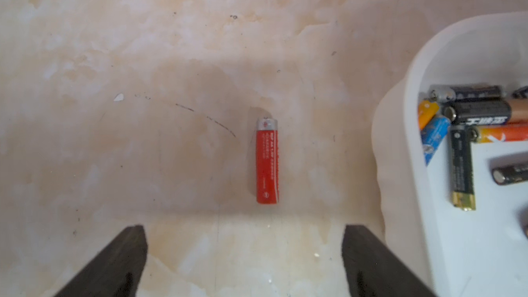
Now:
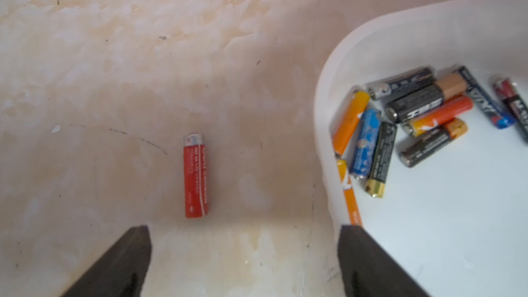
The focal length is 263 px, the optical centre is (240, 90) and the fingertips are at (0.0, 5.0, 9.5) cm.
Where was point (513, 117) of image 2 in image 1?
out of view
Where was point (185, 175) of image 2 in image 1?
[258, 160]
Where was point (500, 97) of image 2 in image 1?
out of view
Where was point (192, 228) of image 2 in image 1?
[259, 215]
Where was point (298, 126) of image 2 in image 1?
[373, 122]
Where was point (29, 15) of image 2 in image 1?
out of view
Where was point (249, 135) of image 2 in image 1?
[322, 127]
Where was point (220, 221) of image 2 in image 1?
[289, 210]
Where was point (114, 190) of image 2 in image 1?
[179, 167]
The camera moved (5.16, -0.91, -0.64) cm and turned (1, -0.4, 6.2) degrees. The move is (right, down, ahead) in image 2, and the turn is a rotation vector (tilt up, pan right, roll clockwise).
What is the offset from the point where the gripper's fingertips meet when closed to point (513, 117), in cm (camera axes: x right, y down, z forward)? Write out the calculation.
Same point in image 1: out of view, so can't triangulate
Estimated depth ≈ 16.4 cm
Right of the camera ≈ 17.0 cm
Down from the camera ≈ 1.5 cm
From the fingertips = (right, down, depth) − fingertips = (17.0, 1.5, 16.4) − (0.0, 5.0, 9.5) = (17.0, -3.5, 6.9) cm
If I closed now, would that point be between the fingertips? no
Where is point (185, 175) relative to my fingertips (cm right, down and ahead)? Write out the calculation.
Same point in image 1: (258, 160)
Lens distortion: small
Corrected for the turn = (258, 160) rotated by (-1, 0.4, -6.2) degrees = (268, 163)
Shift in x = 268 − 185 = 83 px
Pixels from centre = 268 − 240 = 28 px
Depth = (focal length × move right − pixels from centre × move ahead) ÷ shift = (263 × 5.16 − 28 × (-0.64)) ÷ 83 = (1357.08 − (-17.92)) ÷ 83 = 1375 ÷ 83 = 16.6 cm
Right of the camera ≈ -3.5 cm
Down from the camera ≈ 5.0 cm
From the fingertips = (right, down, depth) − fingertips = (-3.5, 5.0, 16.6) − (0.0, 5.0, 9.5) = (-3.5, 0.0, 7.1) cm
If I closed now, would that point be between the fingertips? no
